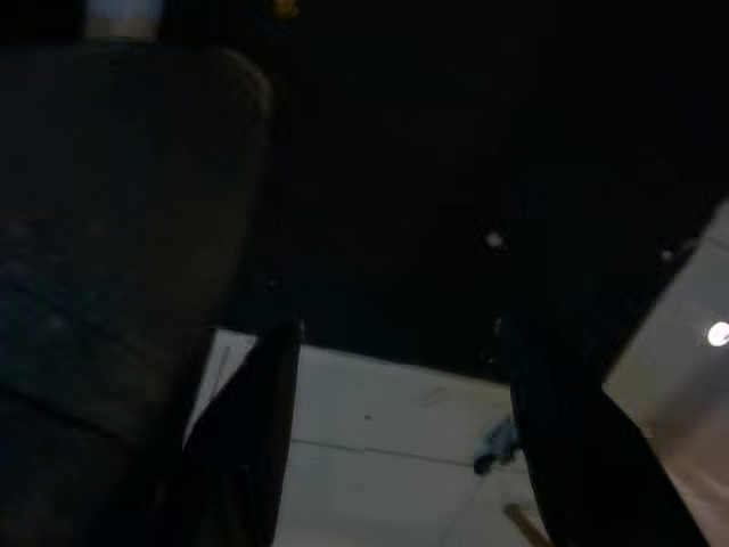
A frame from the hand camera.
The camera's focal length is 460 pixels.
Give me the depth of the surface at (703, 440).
around 82.7 centimeters
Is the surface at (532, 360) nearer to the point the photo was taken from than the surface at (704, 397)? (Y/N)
Y
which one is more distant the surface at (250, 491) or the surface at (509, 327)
the surface at (509, 327)
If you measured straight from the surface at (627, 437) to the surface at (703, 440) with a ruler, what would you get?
around 98.7 centimeters
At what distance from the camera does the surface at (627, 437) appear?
around 7.1 centimeters
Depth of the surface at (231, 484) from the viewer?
around 6.4 centimeters
